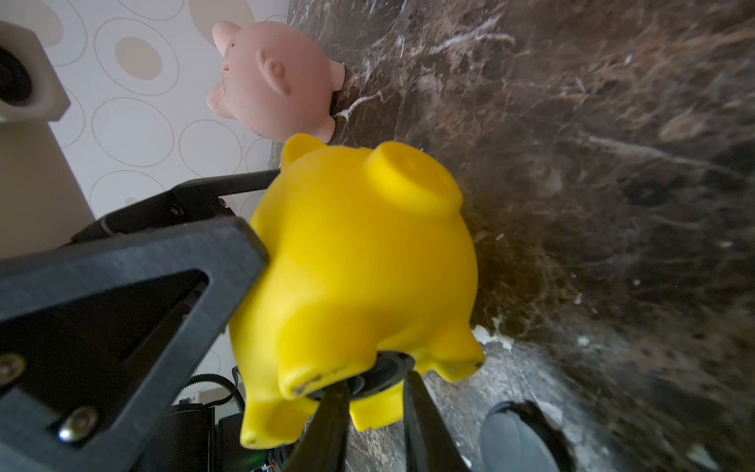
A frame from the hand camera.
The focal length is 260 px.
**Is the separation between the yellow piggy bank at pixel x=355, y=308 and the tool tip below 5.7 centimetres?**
yep

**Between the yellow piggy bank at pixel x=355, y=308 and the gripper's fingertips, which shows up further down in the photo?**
the gripper's fingertips

